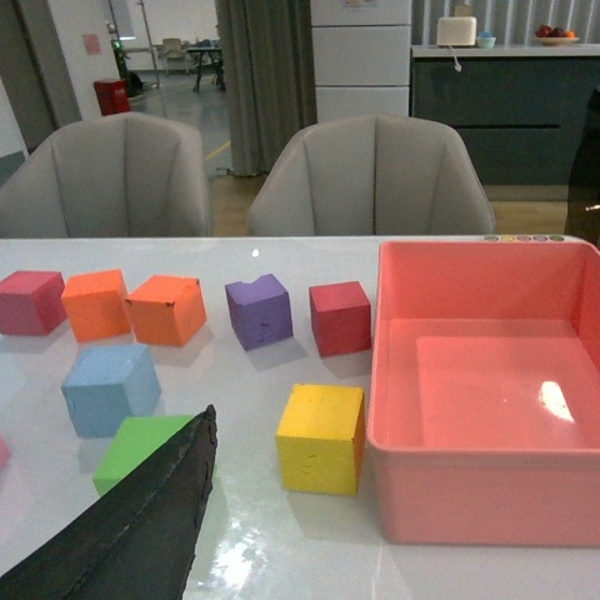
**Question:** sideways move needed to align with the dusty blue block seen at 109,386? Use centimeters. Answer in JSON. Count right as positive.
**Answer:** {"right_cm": -23.0}

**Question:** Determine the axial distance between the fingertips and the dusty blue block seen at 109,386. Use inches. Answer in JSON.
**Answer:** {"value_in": 10.3}

